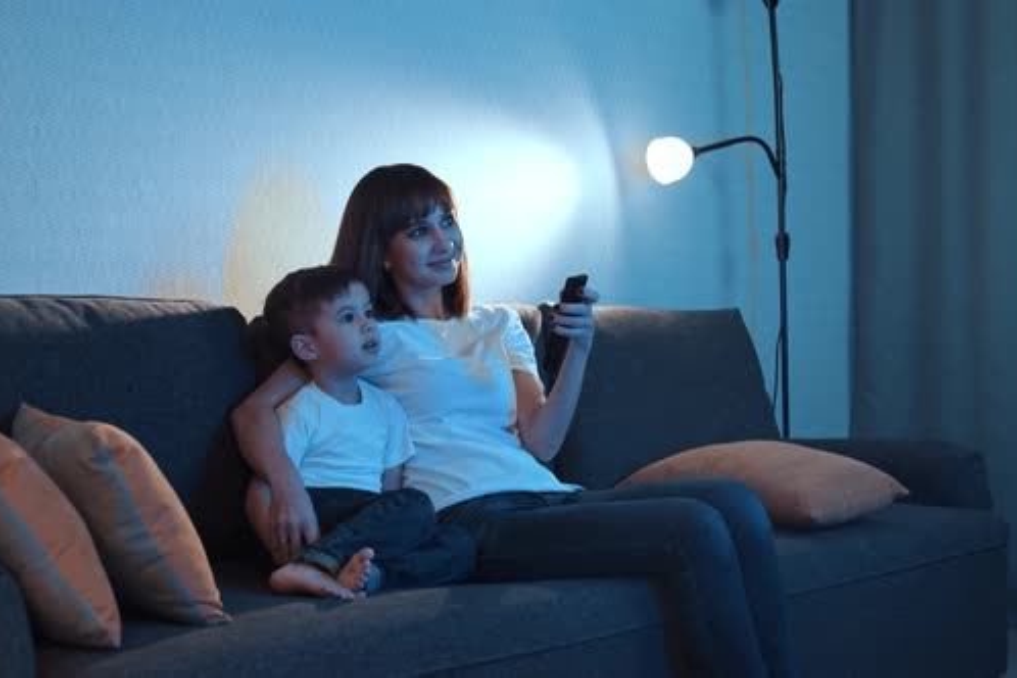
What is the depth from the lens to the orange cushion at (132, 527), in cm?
158.3
